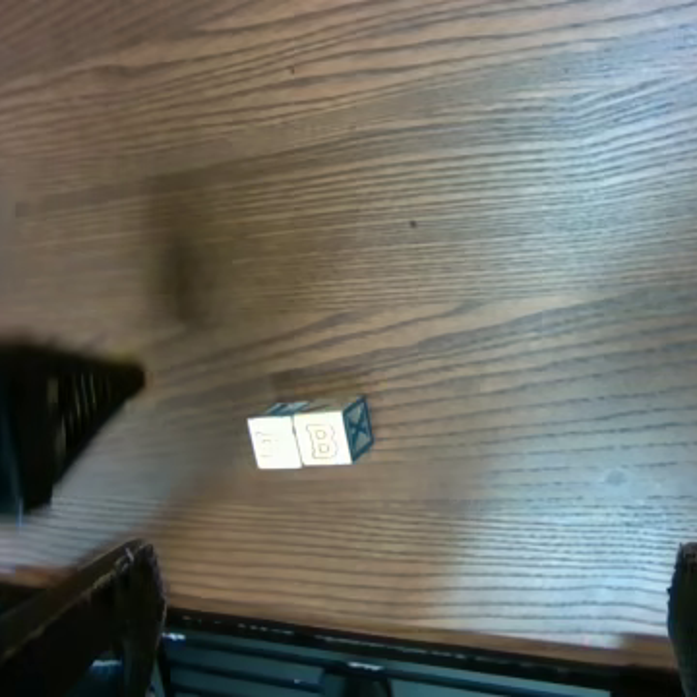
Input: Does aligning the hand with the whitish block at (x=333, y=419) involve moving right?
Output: no
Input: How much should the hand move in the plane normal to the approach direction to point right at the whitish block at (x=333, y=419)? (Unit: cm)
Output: left: 4.3 centimetres; down: 10.1 centimetres
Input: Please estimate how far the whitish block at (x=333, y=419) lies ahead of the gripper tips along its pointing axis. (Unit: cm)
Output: 21.3 centimetres
